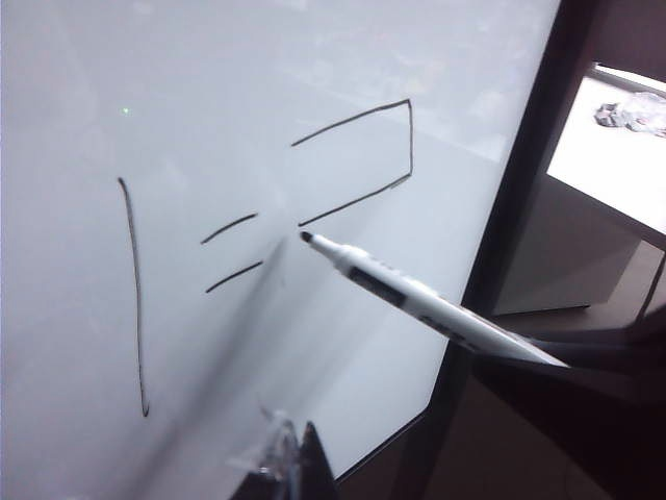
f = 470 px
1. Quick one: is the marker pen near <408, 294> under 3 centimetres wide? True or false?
True.
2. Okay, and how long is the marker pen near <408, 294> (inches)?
Approximately 5 inches.
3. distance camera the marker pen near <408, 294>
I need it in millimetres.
Approximately 207 millimetres.
